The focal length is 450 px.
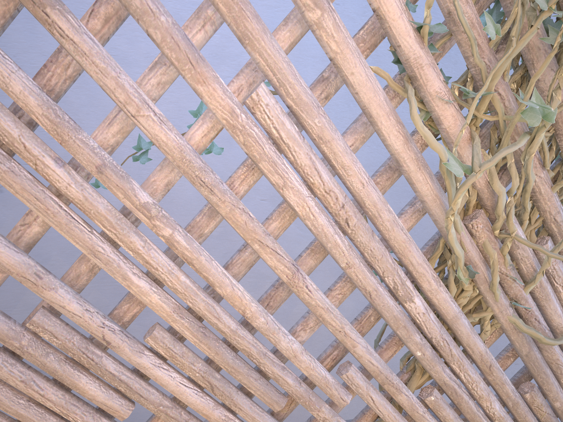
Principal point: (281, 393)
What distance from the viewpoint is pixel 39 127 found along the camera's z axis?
1.71 meters

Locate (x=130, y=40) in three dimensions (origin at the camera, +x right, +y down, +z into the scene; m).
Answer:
(-0.55, -1.29, 1.66)

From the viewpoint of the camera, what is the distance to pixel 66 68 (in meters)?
0.53

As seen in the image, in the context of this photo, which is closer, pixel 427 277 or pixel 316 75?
pixel 427 277

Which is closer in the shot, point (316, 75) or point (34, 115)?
point (34, 115)

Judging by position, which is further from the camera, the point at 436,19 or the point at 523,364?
the point at 523,364

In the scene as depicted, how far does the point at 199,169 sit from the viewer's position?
56 cm

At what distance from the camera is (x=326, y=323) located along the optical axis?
71 centimetres

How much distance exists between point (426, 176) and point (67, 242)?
5.51 ft

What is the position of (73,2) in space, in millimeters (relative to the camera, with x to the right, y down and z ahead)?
(-728, -1366, 1582)

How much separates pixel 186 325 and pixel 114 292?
154 centimetres

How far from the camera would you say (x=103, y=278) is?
6.46 feet

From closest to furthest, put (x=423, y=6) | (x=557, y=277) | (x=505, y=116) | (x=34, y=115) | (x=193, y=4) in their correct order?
(x=34, y=115)
(x=505, y=116)
(x=557, y=277)
(x=193, y=4)
(x=423, y=6)

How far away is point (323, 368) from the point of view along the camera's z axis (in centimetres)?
74

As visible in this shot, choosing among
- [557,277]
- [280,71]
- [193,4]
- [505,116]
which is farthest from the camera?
[193,4]

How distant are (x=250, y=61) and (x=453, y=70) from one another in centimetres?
180

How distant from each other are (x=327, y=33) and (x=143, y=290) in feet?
1.28

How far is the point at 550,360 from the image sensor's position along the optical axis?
2.96 ft

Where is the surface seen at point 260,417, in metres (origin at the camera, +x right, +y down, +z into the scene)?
(-0.03, 0.04, 0.74)

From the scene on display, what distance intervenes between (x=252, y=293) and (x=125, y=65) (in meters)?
0.98

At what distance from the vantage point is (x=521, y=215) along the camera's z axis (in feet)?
2.48

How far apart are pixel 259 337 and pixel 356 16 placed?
4.42 ft

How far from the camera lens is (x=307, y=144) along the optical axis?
597 mm
